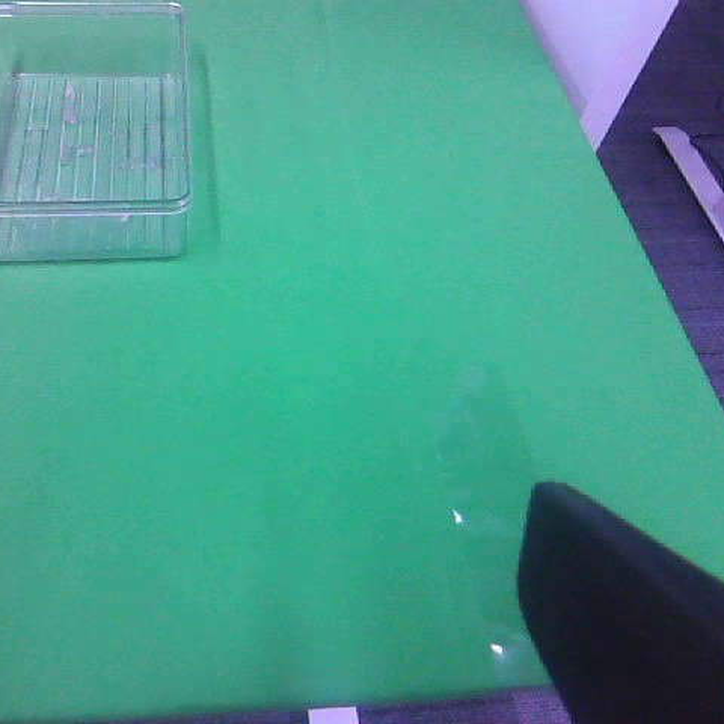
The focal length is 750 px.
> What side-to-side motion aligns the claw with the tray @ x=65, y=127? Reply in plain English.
114 millimetres left, roughly.
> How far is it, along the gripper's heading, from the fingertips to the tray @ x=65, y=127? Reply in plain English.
Around 410 millimetres forward.
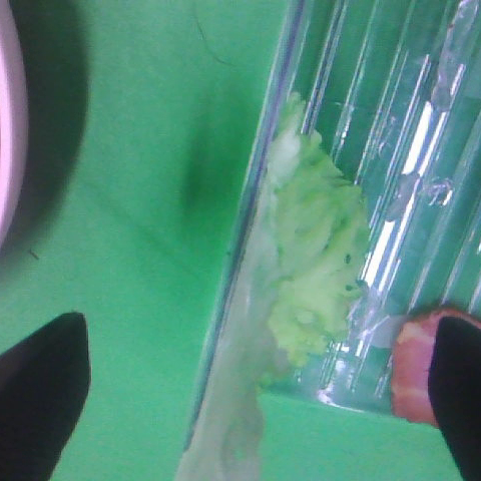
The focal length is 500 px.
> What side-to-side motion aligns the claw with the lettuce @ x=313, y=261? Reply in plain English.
19 millimetres right, roughly.
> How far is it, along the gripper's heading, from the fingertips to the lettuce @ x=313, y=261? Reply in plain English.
Around 56 millimetres forward.
